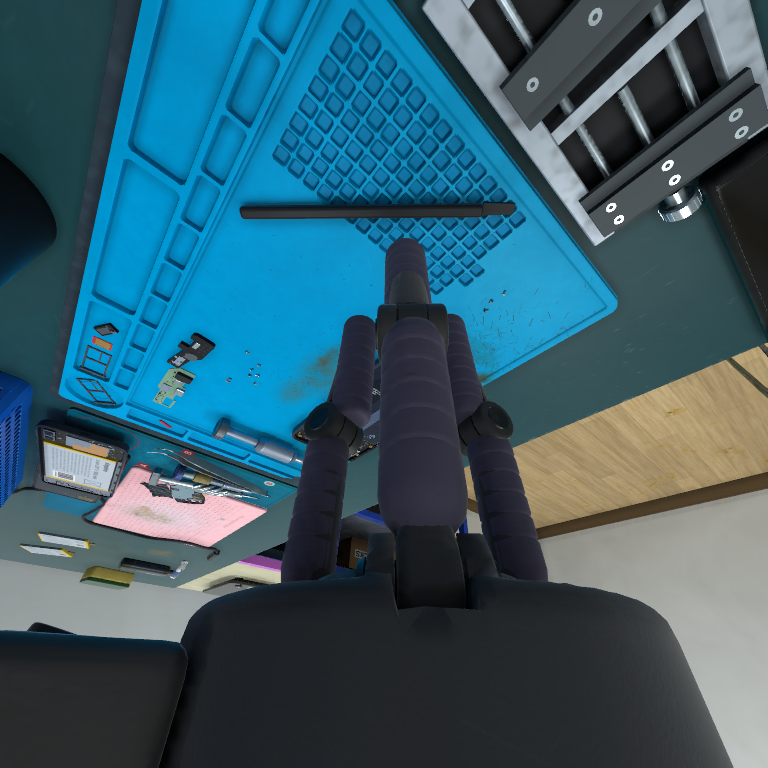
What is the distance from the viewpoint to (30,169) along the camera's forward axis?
0.169 m

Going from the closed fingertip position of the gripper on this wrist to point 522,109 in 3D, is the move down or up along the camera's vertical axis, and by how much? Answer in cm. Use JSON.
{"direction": "up", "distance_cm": 8.0}

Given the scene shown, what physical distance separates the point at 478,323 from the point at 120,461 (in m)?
0.386

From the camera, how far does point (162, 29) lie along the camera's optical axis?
0.127 meters

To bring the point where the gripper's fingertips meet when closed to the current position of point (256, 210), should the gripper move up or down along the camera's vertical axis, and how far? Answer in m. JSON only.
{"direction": "up", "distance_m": 0.063}

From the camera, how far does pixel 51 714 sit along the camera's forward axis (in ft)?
0.106

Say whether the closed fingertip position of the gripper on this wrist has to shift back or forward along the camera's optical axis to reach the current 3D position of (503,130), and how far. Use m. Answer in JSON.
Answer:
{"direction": "forward", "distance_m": 0.020}

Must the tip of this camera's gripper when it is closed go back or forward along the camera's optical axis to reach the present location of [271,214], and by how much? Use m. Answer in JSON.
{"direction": "forward", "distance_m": 0.042}

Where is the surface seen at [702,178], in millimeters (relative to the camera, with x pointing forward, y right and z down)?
(154, 142, -91)

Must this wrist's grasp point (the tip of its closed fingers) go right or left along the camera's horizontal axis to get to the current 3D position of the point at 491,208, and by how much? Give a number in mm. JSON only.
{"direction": "right", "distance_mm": 44}

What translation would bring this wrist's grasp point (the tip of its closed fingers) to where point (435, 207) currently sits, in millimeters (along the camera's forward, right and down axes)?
(36, 17, -62)

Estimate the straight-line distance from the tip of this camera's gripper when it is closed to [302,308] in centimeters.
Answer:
11.2

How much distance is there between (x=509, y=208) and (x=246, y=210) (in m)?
0.128

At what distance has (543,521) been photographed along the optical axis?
2.527 meters

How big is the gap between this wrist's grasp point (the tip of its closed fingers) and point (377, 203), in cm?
8.0

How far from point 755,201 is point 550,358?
0.123 m

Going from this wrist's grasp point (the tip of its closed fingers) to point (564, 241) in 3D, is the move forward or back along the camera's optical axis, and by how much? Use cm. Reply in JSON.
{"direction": "forward", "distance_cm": 5.0}

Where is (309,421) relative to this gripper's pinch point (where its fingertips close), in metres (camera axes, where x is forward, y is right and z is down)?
(-0.017, -0.032, 0.034)

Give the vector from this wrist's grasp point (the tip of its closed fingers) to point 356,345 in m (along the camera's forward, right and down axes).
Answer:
(-0.001, -0.018, 0.008)

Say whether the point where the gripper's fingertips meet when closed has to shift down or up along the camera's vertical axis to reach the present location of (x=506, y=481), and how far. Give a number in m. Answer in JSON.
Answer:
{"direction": "down", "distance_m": 0.049}
